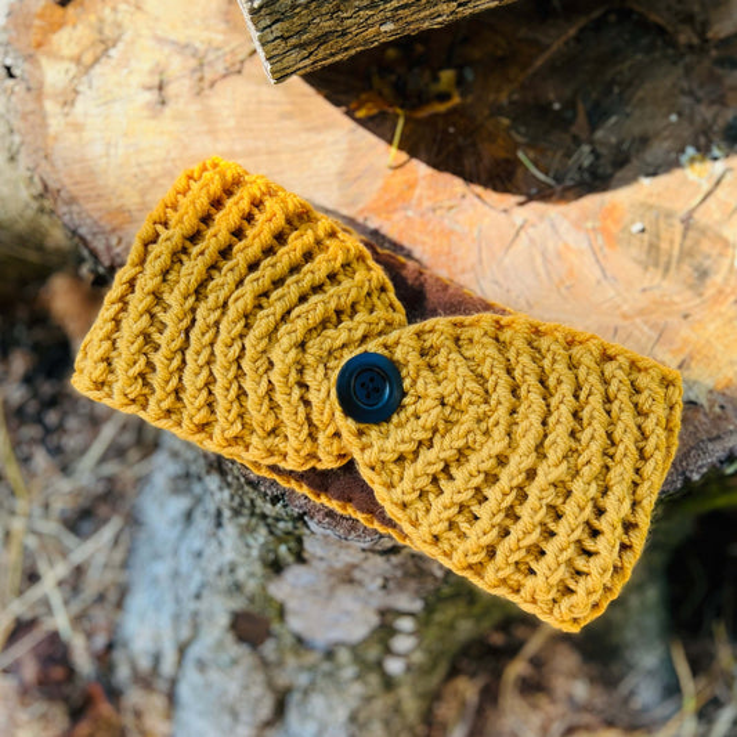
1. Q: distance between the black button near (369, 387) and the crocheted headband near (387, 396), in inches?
0.3 inches.
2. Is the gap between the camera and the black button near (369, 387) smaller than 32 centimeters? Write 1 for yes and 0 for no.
0
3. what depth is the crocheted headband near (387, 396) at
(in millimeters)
413 millimeters.
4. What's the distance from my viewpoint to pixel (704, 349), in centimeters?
46.1 centimeters.
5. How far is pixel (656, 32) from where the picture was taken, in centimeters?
49.6 centimeters.
